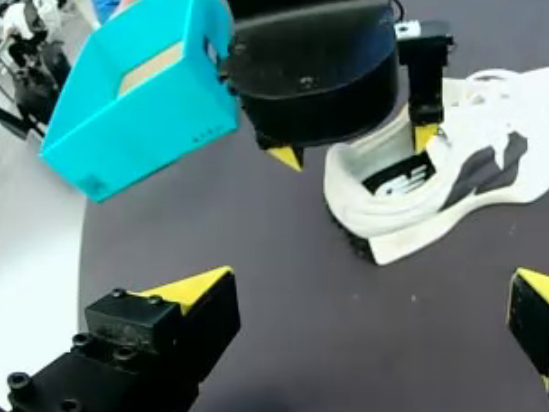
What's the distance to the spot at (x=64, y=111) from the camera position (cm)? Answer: Close to 59.8 centimeters.
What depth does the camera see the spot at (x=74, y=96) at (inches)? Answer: About 25.1 inches from the camera.
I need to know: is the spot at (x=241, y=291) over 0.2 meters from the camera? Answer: yes
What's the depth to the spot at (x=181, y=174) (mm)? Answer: Close to 552 millimeters.
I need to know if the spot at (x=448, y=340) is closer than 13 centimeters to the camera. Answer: no
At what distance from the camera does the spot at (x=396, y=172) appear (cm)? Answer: The spot at (x=396, y=172) sits about 34.1 centimeters away.
